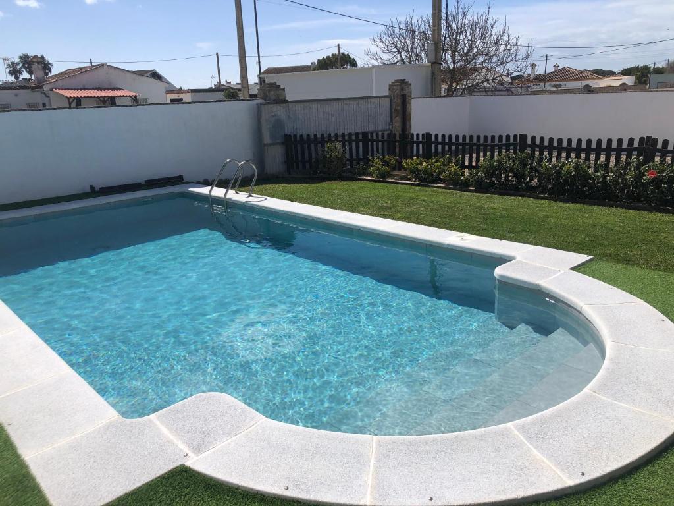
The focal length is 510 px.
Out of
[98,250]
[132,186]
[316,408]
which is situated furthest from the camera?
[132,186]

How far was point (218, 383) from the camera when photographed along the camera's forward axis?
15.8 ft

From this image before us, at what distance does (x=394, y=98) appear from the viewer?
1441 centimetres

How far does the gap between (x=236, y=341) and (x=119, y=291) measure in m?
2.59

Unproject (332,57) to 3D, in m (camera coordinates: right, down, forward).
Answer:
(-0.59, -23.31, 60.72)

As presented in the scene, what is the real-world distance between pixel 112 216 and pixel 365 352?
852 centimetres

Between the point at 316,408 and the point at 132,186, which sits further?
the point at 132,186

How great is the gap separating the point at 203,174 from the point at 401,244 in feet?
28.9

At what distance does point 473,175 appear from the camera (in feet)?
37.2

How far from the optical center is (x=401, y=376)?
4766 mm

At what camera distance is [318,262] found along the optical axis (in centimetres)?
797

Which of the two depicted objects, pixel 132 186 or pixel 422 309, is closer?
pixel 422 309

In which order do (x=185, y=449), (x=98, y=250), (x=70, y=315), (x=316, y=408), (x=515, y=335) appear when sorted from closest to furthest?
(x=185, y=449) → (x=316, y=408) → (x=515, y=335) → (x=70, y=315) → (x=98, y=250)

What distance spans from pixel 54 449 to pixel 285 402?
5.98ft

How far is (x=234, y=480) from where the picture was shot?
2926 millimetres

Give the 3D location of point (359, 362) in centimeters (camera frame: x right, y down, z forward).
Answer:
(23, 109, 505)

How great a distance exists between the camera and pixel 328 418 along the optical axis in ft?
14.0

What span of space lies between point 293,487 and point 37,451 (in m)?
1.75

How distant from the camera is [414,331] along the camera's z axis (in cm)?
559

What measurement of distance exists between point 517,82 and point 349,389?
1614 inches

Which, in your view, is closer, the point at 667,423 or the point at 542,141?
the point at 667,423

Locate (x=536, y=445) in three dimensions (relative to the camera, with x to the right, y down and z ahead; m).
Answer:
(1.23, 1.18, 3.13)

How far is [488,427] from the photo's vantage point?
3338 millimetres
